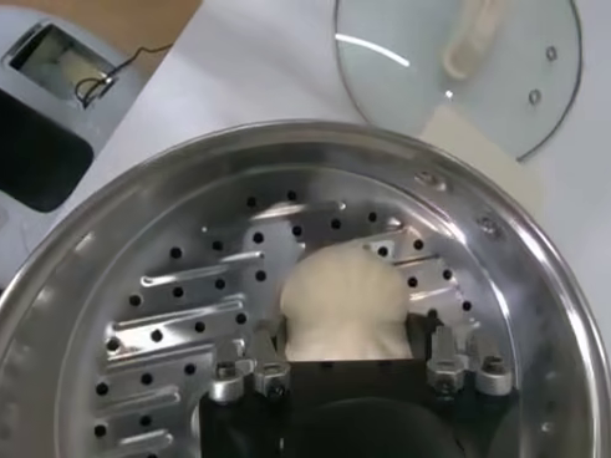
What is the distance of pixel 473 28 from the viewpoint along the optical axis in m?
0.418

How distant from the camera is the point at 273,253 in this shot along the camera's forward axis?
10.06 inches

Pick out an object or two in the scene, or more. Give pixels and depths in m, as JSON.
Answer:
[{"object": "cover", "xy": [459, 56], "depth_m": 0.431}, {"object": "tray", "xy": [174, 311], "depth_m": 0.250}]

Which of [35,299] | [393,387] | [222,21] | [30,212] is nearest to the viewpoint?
[393,387]

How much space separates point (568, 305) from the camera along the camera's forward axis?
0.199 m

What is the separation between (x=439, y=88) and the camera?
0.435 meters

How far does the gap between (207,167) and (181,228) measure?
4.1cm

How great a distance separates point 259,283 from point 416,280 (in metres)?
0.102

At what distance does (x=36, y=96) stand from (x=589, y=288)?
3.506 feet

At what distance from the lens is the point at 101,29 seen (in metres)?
1.047

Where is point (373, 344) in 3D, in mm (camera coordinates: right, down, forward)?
(37, 62, 219)

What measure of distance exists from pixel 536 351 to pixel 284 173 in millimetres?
184

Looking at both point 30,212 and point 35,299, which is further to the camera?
point 30,212

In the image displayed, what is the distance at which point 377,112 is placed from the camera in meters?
0.426

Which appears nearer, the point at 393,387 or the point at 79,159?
the point at 393,387

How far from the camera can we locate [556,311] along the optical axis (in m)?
0.205

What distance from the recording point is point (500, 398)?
5.51 inches

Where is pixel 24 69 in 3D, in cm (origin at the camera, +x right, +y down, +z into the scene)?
(-61.6, -35.1, 95.1)
